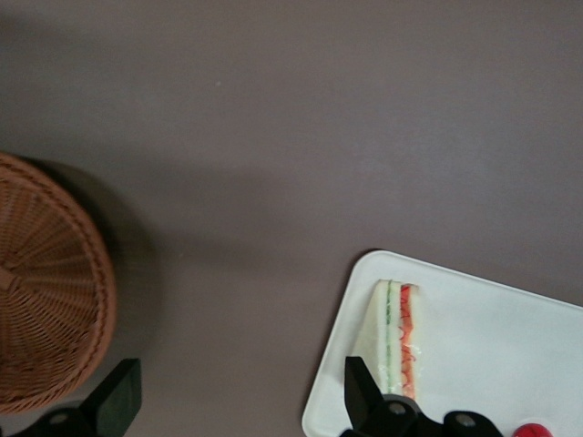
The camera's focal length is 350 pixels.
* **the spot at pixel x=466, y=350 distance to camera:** 43 centimetres
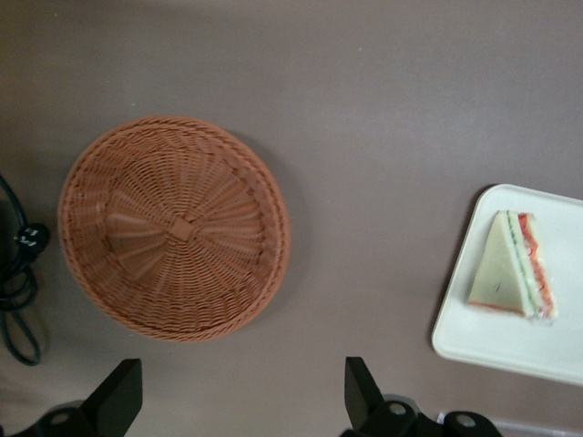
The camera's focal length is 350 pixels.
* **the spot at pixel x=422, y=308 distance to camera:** 52 centimetres
